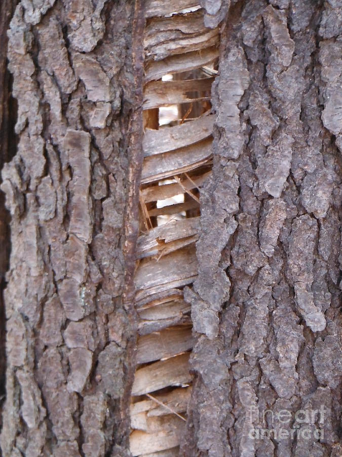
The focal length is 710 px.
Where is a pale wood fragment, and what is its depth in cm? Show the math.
Position in the image: (180, 63)
Edges: (145, 73), (218, 52)
Size in the image = sqrt((218 - 145)^2 + (73 - 52)^2) = 76 px
True size ≈ 6.3 cm
Distance from the camera = focal length * true size / size in the image = 710 * 6.3 / 76 = 58.9 cm
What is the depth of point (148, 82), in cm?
58.7
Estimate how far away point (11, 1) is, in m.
0.60
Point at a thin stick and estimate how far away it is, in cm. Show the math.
Position in the image: (165, 406)
Edges: (145, 393), (186, 420)
Size in the image = sqrt((186 - 145)^2 + (420 - 393)^2) = 49 px
True size ≈ 4.2 cm
Distance from the camera = focal length * true size / size in the image = 710 * 4.2 / 49 = 60.9 cm
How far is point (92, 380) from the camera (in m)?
0.60
